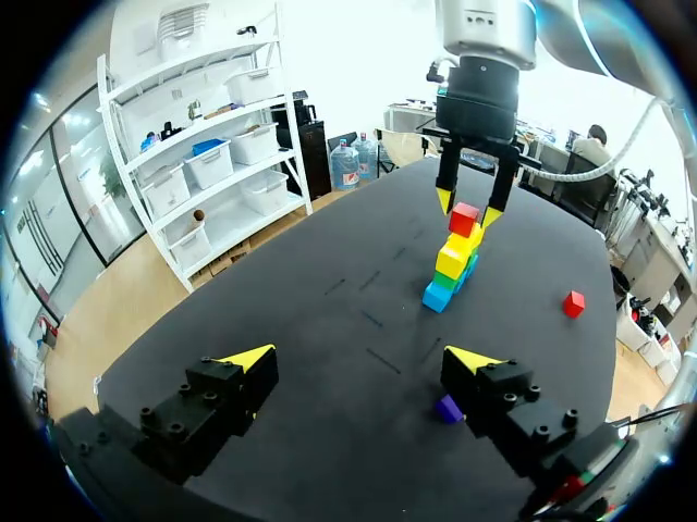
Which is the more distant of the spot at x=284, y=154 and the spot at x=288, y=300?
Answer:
the spot at x=284, y=154
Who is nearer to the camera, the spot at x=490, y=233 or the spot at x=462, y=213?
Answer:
the spot at x=462, y=213
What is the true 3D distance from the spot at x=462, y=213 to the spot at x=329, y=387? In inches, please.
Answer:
10.1 inches
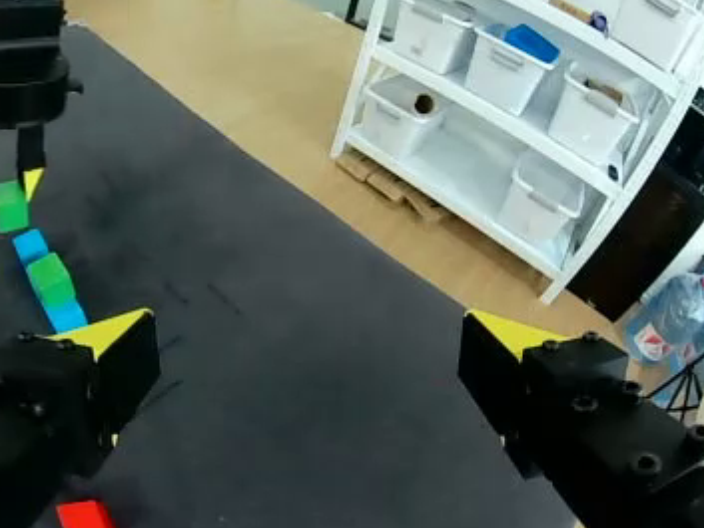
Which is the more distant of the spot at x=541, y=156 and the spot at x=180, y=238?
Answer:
the spot at x=541, y=156
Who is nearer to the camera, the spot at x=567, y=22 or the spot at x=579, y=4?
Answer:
the spot at x=567, y=22
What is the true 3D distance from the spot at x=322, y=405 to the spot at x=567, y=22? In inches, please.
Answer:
49.5 inches
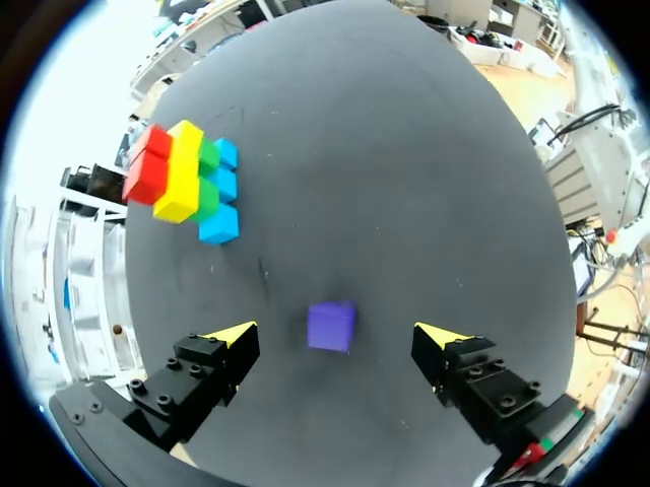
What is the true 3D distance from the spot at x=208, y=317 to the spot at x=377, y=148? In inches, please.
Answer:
10.0 inches
